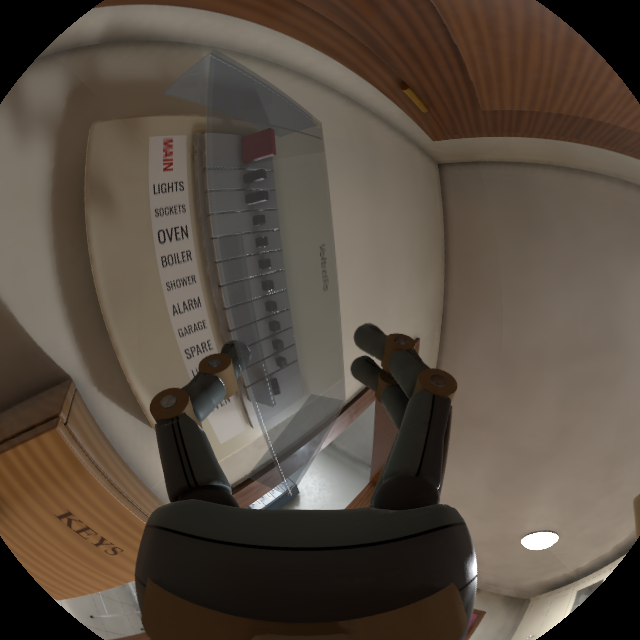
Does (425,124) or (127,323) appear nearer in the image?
(127,323)

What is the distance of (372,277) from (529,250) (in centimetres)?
73.6

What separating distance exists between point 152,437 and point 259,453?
7.02 inches

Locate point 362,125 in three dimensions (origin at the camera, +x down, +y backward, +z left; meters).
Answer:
(-0.414, -0.368, -0.091)

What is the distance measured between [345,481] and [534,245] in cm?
205.3

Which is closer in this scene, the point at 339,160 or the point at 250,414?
the point at 250,414

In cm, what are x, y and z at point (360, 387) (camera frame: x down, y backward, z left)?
(15.6, -51.6, -9.3)

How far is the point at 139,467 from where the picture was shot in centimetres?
18.4

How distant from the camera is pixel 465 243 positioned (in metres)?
0.80

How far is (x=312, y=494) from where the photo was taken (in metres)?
1.54

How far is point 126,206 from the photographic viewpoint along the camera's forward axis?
0.10 meters

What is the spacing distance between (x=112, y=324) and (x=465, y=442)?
1.53 meters

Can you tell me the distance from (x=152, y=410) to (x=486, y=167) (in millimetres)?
1104

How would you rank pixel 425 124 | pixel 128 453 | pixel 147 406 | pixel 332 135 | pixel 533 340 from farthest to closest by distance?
pixel 533 340, pixel 425 124, pixel 332 135, pixel 128 453, pixel 147 406

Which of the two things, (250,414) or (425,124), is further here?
(425,124)

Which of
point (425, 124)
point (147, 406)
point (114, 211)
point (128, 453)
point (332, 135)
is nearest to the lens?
point (114, 211)

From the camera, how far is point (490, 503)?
94.8cm

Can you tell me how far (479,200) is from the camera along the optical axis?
2.268ft

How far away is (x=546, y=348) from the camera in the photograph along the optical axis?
2.114ft

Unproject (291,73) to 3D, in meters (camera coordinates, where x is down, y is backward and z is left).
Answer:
(-0.403, -0.224, 0.047)

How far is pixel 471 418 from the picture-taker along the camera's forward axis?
98.7 centimetres

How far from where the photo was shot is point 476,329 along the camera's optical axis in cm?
87.6

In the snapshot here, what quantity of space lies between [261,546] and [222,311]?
0.17 metres
